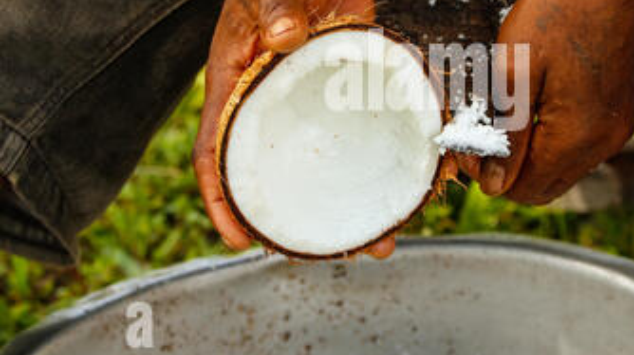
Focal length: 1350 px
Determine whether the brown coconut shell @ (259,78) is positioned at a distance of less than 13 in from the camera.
No.
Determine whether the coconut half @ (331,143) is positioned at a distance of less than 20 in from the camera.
No.
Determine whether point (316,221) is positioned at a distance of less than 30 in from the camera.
Yes.
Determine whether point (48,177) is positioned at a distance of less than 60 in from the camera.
Yes.
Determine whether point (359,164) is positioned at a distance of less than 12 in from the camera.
No.
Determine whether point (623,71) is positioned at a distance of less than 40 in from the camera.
Yes.
